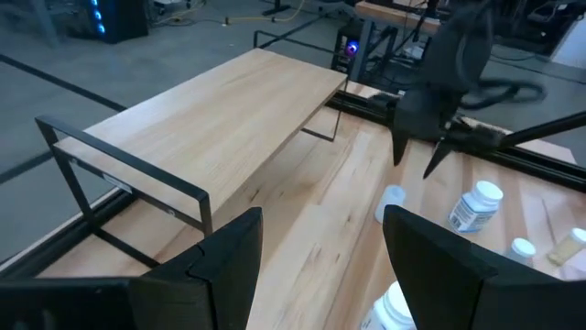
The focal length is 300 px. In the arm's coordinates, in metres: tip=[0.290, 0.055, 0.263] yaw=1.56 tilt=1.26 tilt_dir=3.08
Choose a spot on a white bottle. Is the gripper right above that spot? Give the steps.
White bottle: pixel (474, 210)
Where the gripper would land: below the image
Offset right in the image: about 0.291 m
Offset up in the image: about 0.238 m
Image right, in the arm's axes = (cos(yaw), sin(yaw)) = (cos(1.56), sin(1.56)) = (0.011, 1.000)
Image up, in the arm's axes = (-sin(yaw), cos(yaw)) = (-1.000, 0.011)
Move = offset right * image right + offset up * image up = 0.291 * (0.011, 1.000) + 0.238 * (-1.000, 0.011) = (-0.235, 0.294) m
Target = tip + move = (0.290, 0.055) + (-0.235, 0.294) = (0.055, 0.349) m
Distance to move = sqrt((-0.235)^2 + 0.294^2) = 0.376 m
Lined up (within 0.02 m)? 0.376 >= 0.02, so no
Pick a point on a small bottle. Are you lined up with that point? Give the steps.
Small bottle: pixel (519, 253)
Where the gripper would land: below the image
Offset right in the image: about 0.320 m
Offset up in the image: about 0.164 m
Image right, in the arm's axes = (cos(yaw), sin(yaw)) = (cos(1.56), sin(1.56)) = (0.011, 1.000)
Image up, in the arm's axes = (-sin(yaw), cos(yaw)) = (-1.000, 0.011)
Move = offset right * image right + offset up * image up = 0.320 * (0.011, 1.000) + 0.164 * (-1.000, 0.011) = (-0.160, 0.322) m
Target = tip + move = (0.290, 0.055) + (-0.160, 0.322) = (0.130, 0.377) m
Distance to move = sqrt((-0.160)^2 + 0.322^2) = 0.360 m
Lined up (within 0.02 m)? 0.360 >= 0.02, so no
